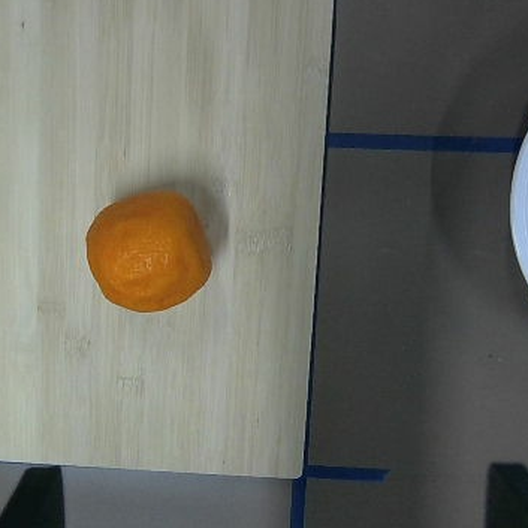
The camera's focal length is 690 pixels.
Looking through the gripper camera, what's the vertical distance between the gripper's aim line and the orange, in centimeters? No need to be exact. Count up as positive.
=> 2
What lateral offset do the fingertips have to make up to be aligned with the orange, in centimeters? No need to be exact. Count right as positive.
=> -5
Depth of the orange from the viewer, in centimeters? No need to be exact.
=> 40
